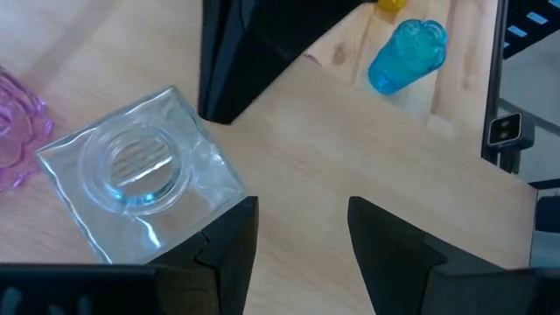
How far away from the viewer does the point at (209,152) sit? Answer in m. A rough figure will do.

0.17 m

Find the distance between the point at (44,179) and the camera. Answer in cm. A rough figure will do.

15 cm

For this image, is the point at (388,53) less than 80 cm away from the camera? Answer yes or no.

Yes

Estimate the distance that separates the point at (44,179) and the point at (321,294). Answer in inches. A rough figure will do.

7 in

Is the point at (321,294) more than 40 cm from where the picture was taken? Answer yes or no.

No

